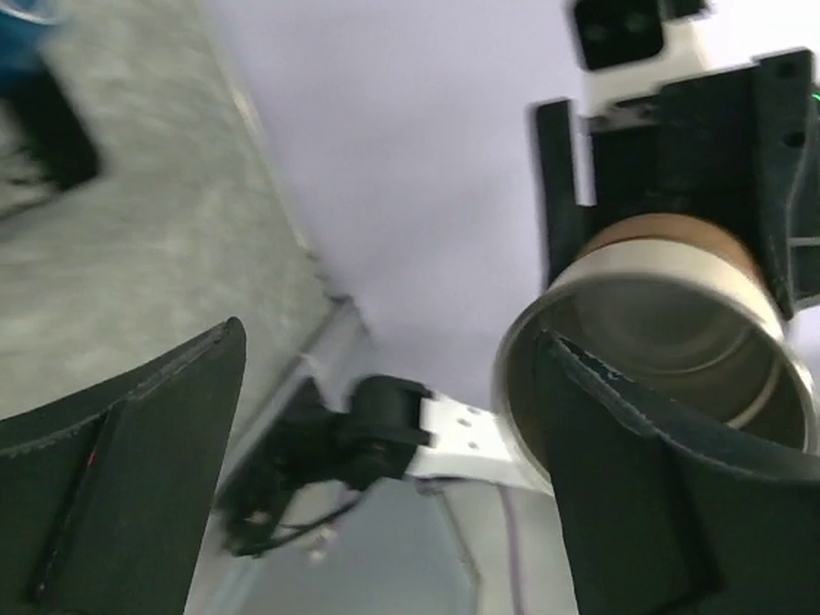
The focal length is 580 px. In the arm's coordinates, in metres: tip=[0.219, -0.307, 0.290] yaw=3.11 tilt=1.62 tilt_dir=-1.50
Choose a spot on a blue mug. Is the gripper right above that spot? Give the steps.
Blue mug: pixel (5, 6)
Going straight down, the gripper lands: left of the image
Offset right in the image: about -0.100 m (as if seen from straight overhead; perspective puts the point's pixel right of the landing spot)
Offset up in the image: about 0.144 m
Image right, in the arm's axes = (cos(yaw), sin(yaw)) = (cos(3.11), sin(3.11)) = (-1.000, 0.032)
Image up, in the arm's axes = (-sin(yaw), cos(yaw)) = (-0.032, -1.000)
Move = offset right * image right + offset up * image up = -0.100 * (-1.000, 0.032) + 0.144 * (-0.032, -1.000) = (0.095, -0.147) m
Goal = tip + move = (0.219, -0.307) + (0.095, -0.147) = (0.314, -0.454) m
Length of the move = sqrt(0.095^2 + (-0.147)^2) = 0.175 m
Lined up (within 0.02 m)? 0.175 >= 0.02, so no
